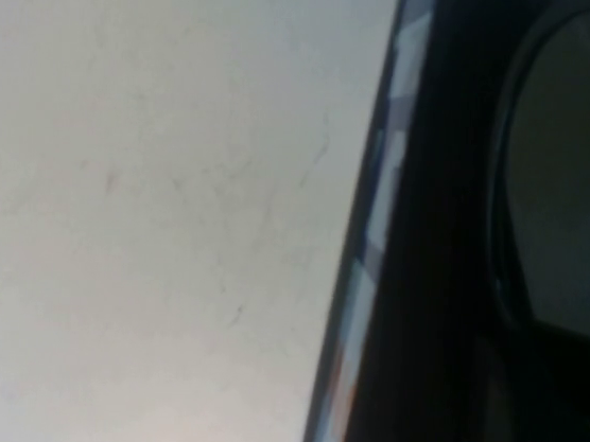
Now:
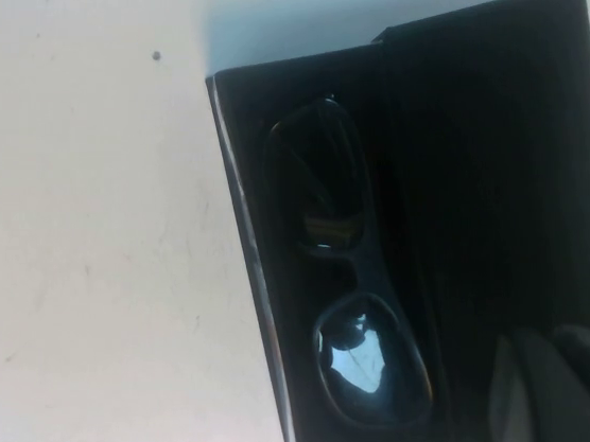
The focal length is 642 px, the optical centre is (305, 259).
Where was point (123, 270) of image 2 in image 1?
[159, 177]
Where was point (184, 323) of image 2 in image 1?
[219, 289]
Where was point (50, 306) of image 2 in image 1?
[32, 191]
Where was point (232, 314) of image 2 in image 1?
[295, 301]
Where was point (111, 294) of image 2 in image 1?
[129, 206]
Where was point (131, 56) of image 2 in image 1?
out of view
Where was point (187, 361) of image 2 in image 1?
[203, 345]
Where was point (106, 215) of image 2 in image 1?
[163, 83]
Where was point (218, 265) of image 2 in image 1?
[301, 222]
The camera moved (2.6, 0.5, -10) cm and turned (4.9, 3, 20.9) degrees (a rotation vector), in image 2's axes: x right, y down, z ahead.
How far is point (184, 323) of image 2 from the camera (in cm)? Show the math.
Same point in image 1: (219, 289)
Lens distortion: small
Corrected for the turn = (219, 289) rotated by (-4.9, -3, -20.9) degrees = (211, 379)
Disparity in y = 379 - 323 = 56 px
Pixels from centre = 379 - 259 = 120 px
Depth = (focal length × move down - pixels from centre × move ahead) / disparity = (642 × 0.5 - 120 × (-10)) / 56 = (321 - (-1200)) / 56 = 1521 / 56 = 27.2 cm
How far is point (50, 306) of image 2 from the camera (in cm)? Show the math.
Same point in image 1: (32, 191)
Lens distortion: small
Corrected for the turn = (32, 191) rotated by (-4.9, -3, -20.9) degrees = (-5, 354)
Disparity in x = -5 - 50 = -55 px
Pixels from centre = -5 - 305 = -310 px
Depth = (focal length × move right - pixels from centre × move ahead) / disparity = (642 × 2.6 - (-310) × (-10)) / (-55) = (1669.2 - 3100) / (-55) = -1430.8 / (-55) = 26.0 cm
